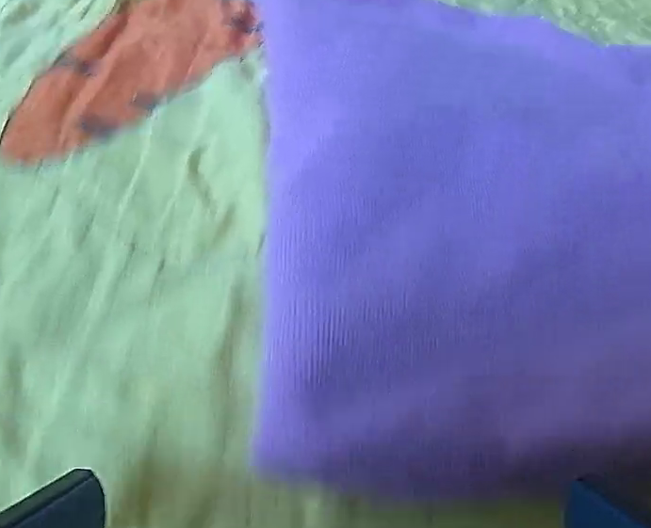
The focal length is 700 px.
### If I'm looking through this camera, how far away is the folded purple knit garment at <518, 247>? In metres, please. Leave out the unit.
0.178

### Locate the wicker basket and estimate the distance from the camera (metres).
Not found.

